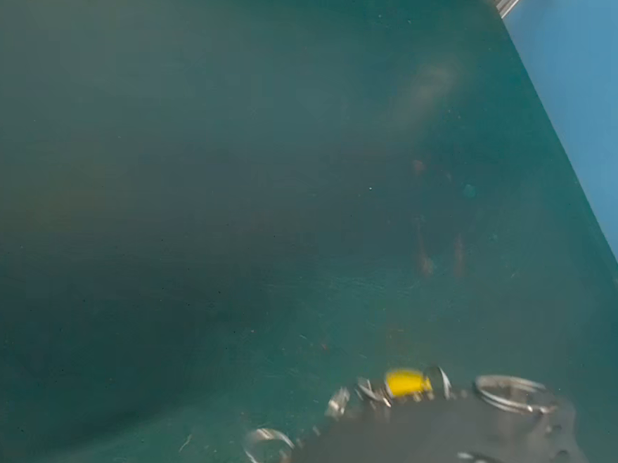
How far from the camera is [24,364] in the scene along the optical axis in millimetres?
268

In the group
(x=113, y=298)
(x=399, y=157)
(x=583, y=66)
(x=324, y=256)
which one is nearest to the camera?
(x=113, y=298)

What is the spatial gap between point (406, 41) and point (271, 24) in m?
0.174

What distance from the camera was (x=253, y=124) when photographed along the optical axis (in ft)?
1.327

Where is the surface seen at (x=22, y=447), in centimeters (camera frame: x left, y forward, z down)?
(14.0, 25.2, 10.2)

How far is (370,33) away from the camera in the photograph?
1.735 feet

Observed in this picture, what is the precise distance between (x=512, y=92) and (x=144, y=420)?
57.8 cm

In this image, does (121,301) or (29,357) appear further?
(121,301)

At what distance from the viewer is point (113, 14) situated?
15.38 inches

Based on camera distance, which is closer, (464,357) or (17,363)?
(17,363)

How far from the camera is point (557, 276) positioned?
0.503 meters

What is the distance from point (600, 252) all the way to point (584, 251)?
0.032 meters

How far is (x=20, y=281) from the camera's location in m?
0.285

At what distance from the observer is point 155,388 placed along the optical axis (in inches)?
11.30

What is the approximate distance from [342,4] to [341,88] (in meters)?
0.113

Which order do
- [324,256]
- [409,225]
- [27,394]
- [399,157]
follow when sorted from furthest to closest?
[399,157] > [409,225] > [324,256] > [27,394]

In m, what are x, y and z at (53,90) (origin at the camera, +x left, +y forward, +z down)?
(0.162, 0.344, -0.083)

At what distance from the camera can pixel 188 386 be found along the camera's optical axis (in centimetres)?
29.5

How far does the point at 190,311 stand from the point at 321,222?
5.00 inches

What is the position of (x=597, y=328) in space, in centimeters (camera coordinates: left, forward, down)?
(-33.5, 49.8, 10.6)

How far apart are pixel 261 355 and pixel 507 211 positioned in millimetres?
333

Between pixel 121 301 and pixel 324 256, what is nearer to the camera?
pixel 121 301

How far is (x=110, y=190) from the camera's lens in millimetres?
330
